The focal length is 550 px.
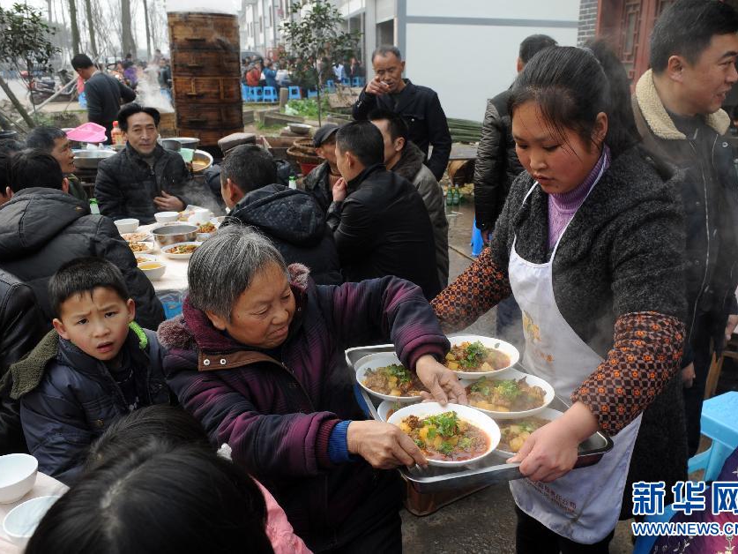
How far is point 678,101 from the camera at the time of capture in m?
2.18

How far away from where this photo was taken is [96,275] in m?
2.33

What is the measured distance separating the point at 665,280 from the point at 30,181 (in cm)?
355

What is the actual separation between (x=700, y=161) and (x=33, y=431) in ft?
9.28

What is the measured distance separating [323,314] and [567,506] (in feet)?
3.57

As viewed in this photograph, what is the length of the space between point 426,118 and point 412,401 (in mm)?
4150

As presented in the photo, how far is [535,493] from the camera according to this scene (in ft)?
6.70

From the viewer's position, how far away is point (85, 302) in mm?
2304

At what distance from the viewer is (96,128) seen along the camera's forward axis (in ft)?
22.2

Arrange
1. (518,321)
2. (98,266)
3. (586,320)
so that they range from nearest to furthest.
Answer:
(586,320), (98,266), (518,321)

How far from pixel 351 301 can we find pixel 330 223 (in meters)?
1.61

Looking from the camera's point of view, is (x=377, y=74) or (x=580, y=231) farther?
(x=377, y=74)

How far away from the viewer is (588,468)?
1.85 metres

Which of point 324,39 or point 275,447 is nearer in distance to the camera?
point 275,447

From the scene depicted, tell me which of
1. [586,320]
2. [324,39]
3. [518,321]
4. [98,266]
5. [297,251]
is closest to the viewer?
[586,320]

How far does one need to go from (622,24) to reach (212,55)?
5530mm

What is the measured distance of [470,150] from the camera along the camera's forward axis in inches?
384

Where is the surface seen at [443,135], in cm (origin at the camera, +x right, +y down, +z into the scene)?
(75, -141, 552)

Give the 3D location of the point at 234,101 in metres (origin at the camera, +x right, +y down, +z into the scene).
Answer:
(-1.76, -2.30, 7.30)

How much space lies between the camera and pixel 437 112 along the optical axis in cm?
544

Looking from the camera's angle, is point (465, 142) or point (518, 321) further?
point (465, 142)

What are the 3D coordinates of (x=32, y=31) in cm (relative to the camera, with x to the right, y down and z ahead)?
(-649, -474, 1073)

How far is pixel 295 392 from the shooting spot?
1.80 metres
